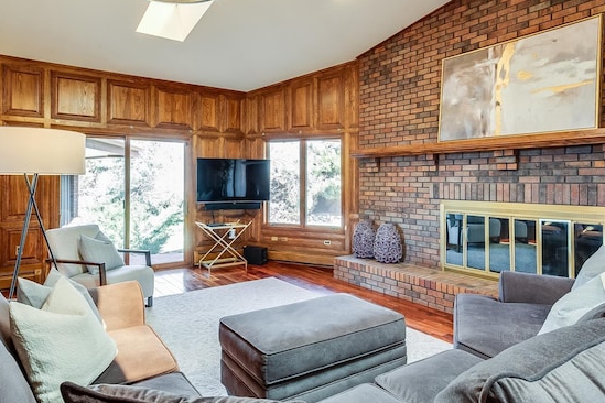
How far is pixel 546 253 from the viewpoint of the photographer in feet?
11.1

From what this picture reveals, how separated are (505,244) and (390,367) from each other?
221 centimetres

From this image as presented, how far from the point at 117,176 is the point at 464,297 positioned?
4.60m

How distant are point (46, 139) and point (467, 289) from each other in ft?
11.8

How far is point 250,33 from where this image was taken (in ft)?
14.0

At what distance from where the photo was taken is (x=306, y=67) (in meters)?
5.27

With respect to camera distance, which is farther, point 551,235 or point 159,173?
point 159,173

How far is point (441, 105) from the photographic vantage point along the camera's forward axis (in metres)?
4.08

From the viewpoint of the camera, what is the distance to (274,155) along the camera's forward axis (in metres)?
5.99

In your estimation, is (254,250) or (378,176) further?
(254,250)

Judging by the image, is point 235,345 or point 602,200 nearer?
point 235,345

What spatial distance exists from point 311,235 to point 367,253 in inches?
45.5

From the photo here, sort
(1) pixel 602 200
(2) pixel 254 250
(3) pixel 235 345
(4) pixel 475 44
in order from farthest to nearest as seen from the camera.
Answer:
1. (2) pixel 254 250
2. (4) pixel 475 44
3. (1) pixel 602 200
4. (3) pixel 235 345

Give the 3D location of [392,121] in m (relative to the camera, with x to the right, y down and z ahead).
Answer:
(1.14, -1.01, 4.63)

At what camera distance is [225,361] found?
2100mm

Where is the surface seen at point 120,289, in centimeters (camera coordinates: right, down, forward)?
(-113, 54, 225)

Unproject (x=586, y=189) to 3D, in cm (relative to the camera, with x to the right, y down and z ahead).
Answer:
(238, -10, 311)

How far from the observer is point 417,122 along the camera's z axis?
4368mm

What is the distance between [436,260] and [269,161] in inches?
118

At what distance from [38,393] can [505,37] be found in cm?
437

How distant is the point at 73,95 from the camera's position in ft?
15.2

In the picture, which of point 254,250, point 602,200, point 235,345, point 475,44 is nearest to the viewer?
point 235,345

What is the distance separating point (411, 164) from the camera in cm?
442
